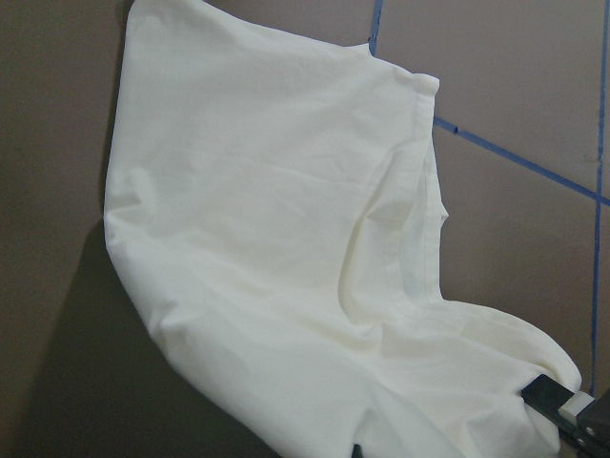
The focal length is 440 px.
Input: From where this photo was taken, how far away is the spot at pixel (412, 160), in cm? Format: JSON
Output: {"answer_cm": 46.9}
Input: Say the depth of the spot at pixel (518, 341). [cm] Format: JSON
Output: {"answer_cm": 36.7}
Input: Farther one, the spot at pixel (599, 75) or the spot at pixel (114, 252)? Format: JSON
Output: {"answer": "spot at pixel (599, 75)"}
